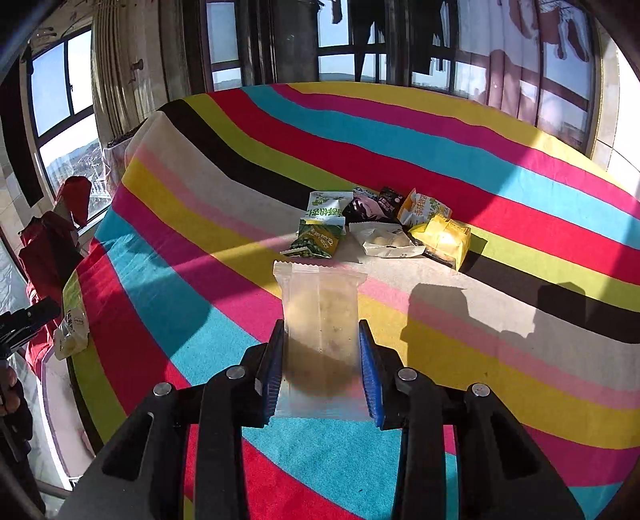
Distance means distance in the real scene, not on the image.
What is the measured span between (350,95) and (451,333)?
0.422 meters

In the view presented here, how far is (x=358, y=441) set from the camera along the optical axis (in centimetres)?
12.6

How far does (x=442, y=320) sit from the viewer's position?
18.9 cm

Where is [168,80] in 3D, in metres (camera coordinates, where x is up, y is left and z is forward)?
(1.361, 1.129, 1.143)

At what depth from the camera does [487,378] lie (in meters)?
0.145

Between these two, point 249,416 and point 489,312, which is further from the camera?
point 489,312

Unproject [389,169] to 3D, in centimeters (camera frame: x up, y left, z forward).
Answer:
(14.4, -9.9, 33.6)

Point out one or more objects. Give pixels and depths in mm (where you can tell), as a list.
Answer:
- clear packet (320, 316)
- striped cloth (400, 160): 332 mm

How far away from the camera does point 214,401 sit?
0.061 meters

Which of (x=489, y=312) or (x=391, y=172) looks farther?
(x=391, y=172)

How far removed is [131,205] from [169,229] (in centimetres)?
9.5

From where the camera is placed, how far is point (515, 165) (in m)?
0.255

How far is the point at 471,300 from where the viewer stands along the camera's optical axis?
0.202 metres

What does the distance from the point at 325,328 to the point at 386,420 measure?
56mm

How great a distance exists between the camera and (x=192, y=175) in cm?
34.2

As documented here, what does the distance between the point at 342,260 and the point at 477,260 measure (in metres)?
0.156

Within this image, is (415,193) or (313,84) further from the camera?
(313,84)

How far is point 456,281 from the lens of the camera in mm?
221
